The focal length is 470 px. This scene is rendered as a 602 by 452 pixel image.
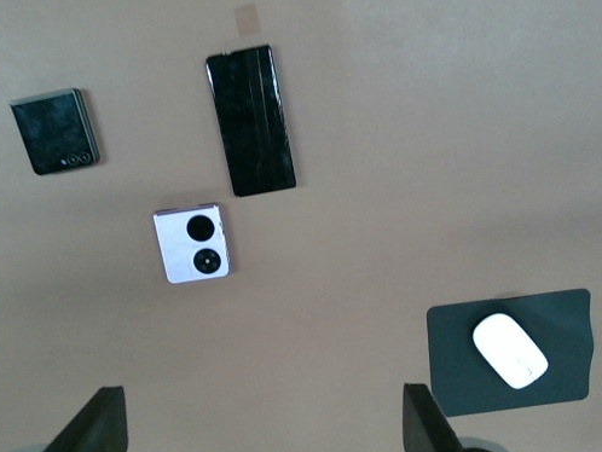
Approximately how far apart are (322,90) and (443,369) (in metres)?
0.380

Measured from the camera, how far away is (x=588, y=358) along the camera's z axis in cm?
60.6

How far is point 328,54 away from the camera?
0.501m

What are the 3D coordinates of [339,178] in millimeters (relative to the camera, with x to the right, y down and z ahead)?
(43, -55, 537)

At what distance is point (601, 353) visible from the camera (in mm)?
606

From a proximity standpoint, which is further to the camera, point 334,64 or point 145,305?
point 145,305

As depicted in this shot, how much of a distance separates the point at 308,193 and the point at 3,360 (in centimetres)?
43.8

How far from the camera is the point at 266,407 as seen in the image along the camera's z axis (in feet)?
2.011

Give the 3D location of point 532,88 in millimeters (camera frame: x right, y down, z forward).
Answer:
(257, -152, 516)

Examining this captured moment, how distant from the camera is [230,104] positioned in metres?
0.504

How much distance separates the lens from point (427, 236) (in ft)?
1.828

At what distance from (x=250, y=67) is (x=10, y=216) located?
329mm

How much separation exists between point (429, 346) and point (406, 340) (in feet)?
0.102

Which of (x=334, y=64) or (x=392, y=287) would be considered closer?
(x=334, y=64)

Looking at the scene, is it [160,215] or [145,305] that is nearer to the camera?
[160,215]

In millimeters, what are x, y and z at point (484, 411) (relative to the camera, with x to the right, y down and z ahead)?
(242, 246, 623)

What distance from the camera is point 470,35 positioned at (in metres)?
0.499

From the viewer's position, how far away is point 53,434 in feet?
2.017

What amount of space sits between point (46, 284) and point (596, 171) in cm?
66.4

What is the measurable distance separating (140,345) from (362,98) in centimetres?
40.0

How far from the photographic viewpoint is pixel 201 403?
60.9 cm
